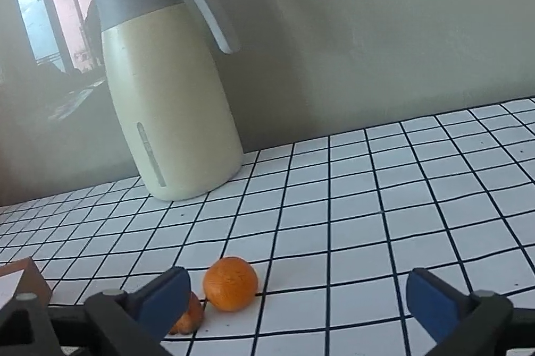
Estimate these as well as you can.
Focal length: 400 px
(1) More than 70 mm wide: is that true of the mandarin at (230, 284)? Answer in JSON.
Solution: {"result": false}
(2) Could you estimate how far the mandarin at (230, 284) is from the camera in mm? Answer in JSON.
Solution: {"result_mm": 256}
